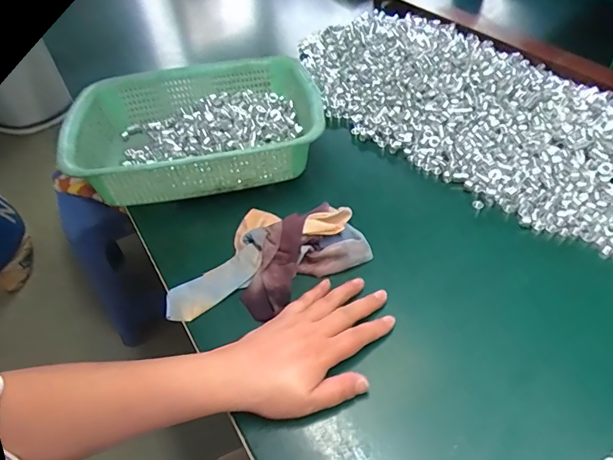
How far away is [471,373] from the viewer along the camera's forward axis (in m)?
0.371

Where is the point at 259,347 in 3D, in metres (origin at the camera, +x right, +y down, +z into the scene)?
(-0.039, 0.098, 0.365)

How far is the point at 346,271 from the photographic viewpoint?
0.453 metres

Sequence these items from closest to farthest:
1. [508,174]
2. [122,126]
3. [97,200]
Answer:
[508,174] → [122,126] → [97,200]

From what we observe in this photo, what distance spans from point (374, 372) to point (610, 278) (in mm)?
256

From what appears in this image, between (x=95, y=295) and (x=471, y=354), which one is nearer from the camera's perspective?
(x=471, y=354)

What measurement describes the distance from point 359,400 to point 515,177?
1.039 feet

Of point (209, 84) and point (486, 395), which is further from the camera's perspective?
point (209, 84)

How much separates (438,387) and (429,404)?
0.056 feet

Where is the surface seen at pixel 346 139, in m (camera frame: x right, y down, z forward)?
(0.056, -0.126, 0.610)

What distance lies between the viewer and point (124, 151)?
0.600 m

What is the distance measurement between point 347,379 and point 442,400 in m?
0.081

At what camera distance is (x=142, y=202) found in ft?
1.709

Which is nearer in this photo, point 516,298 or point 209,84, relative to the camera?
point 516,298

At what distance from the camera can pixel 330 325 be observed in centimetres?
38.8

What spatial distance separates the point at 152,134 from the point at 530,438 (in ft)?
1.883

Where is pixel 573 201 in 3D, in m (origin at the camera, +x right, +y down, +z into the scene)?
(0.291, -0.031, 0.478)

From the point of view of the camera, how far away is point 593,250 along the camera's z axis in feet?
1.474

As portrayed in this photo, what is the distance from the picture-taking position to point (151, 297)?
4.714 feet

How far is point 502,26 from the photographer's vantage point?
94.1 centimetres

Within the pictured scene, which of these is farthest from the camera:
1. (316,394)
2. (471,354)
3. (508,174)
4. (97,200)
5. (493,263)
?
(97,200)

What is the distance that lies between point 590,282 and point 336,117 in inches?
14.98

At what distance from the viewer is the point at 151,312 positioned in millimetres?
1462
